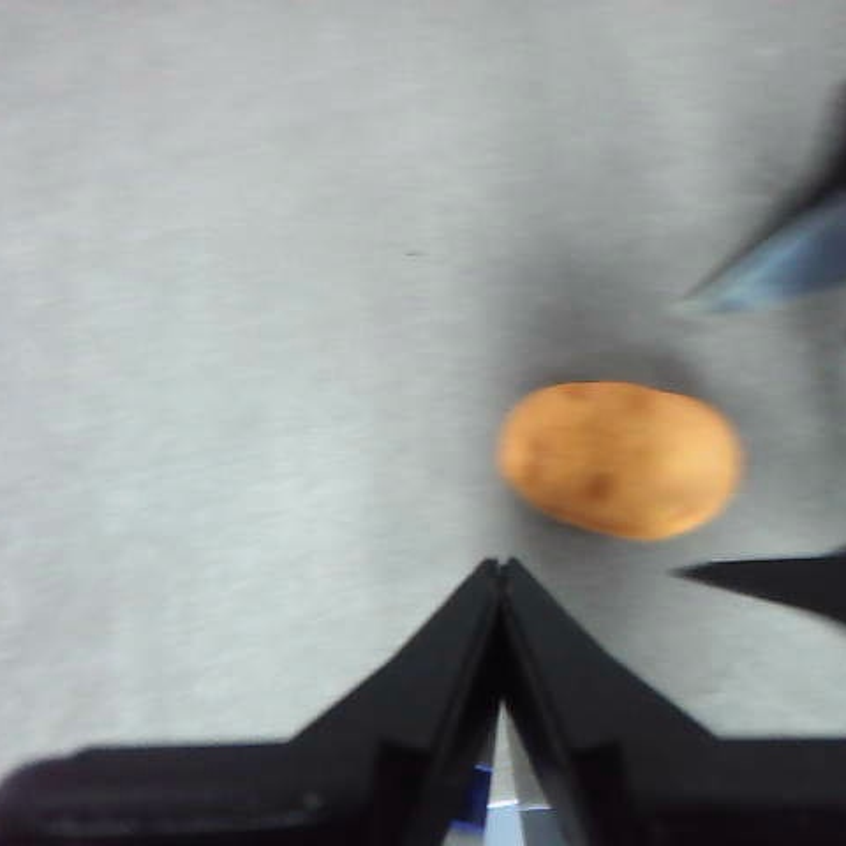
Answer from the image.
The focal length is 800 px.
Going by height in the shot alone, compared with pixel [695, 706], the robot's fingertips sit higher.
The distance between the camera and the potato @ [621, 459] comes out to 30.1 cm.
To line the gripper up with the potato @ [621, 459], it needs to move 4.5 cm to the right.
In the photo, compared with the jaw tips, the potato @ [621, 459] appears higher.
